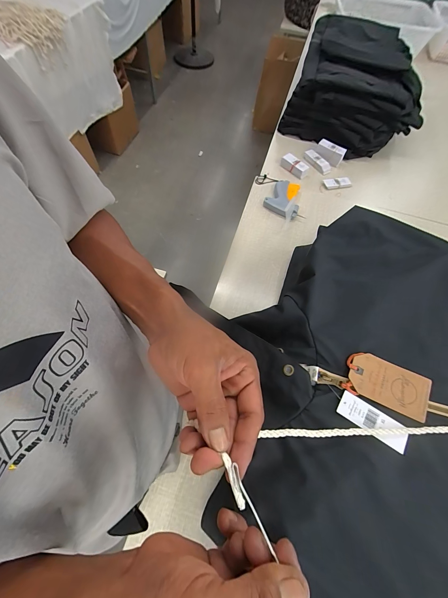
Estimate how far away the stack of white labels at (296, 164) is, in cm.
78.2
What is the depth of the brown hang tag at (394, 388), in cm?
34.7
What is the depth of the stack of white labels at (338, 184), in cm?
77.0
